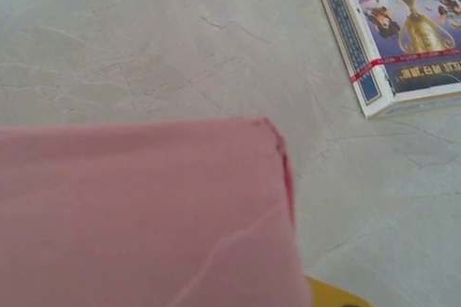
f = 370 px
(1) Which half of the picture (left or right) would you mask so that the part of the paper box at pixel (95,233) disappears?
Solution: left
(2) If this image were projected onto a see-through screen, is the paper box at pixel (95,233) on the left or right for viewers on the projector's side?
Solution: left
